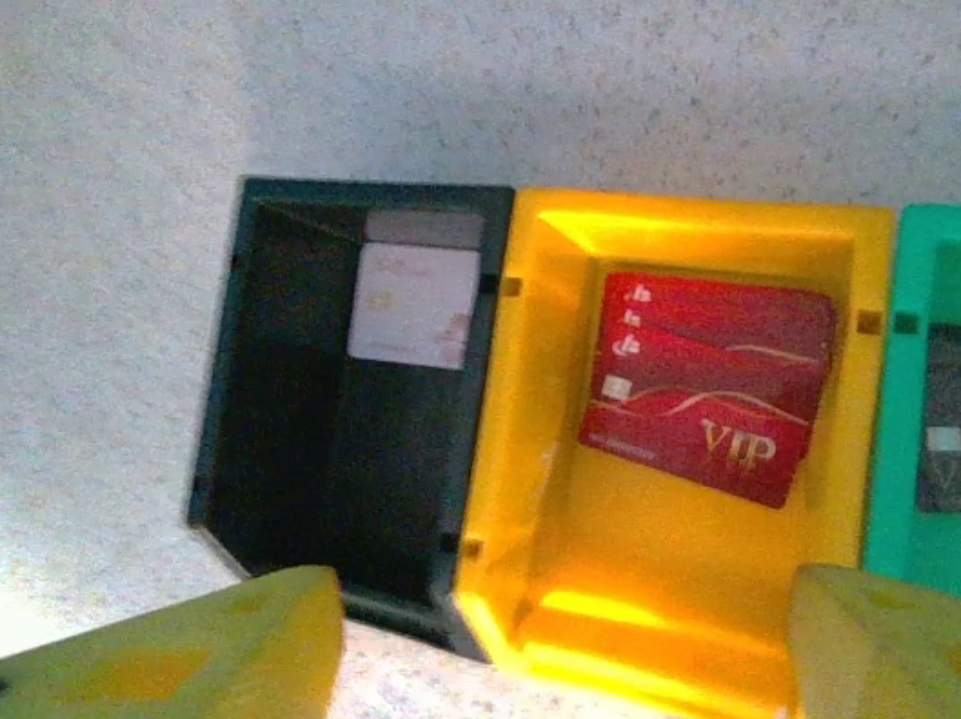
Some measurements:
[request] Find the white card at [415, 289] in the image. Is the yellow plastic bin at [616, 576] to the right or left of it?
A. right B. left
[reply] A
[request] To get the white card to the yellow plastic bin at [616, 576], which way does it have to go in the frame: down or up?
A. up B. down
[reply] B
